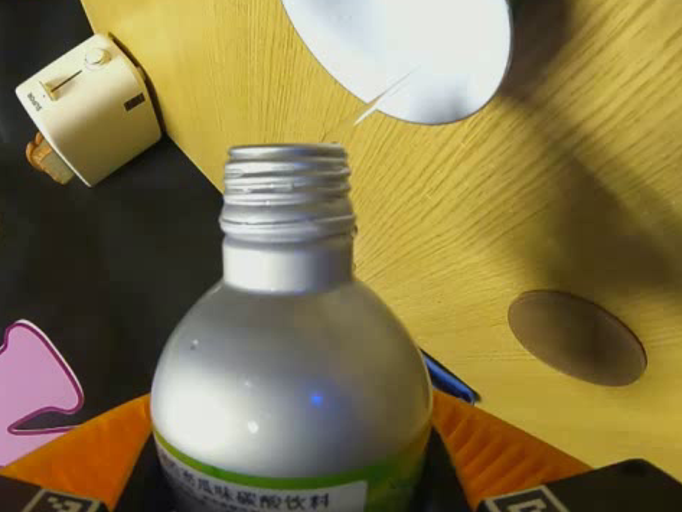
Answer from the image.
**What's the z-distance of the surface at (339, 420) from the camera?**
8.0 cm

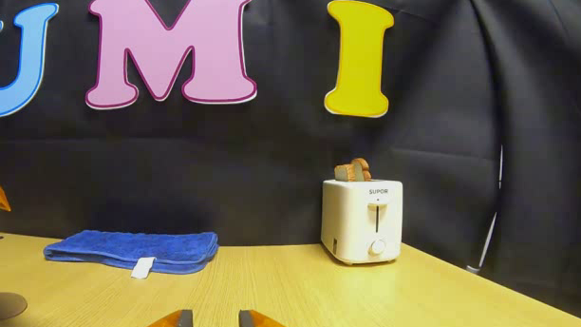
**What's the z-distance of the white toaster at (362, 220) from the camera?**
54.0 cm

